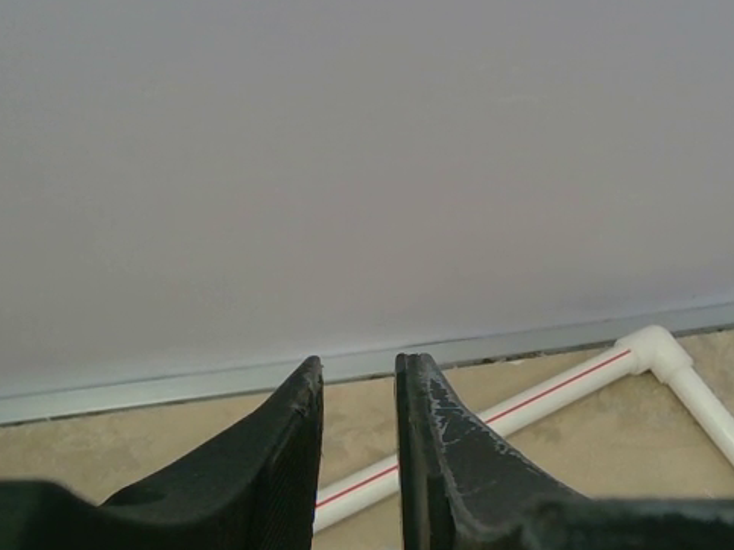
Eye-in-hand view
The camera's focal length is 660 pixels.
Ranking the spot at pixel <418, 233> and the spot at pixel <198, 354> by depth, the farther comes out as the spot at pixel <198, 354>.
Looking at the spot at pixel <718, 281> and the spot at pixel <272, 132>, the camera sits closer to the spot at pixel <272, 132>.
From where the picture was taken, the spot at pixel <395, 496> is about 0.493 m away.
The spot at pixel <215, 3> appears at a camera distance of 0.301 m.
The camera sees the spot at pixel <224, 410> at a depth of 0.532 m.
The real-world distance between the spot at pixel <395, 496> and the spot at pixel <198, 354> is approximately 0.191 m.
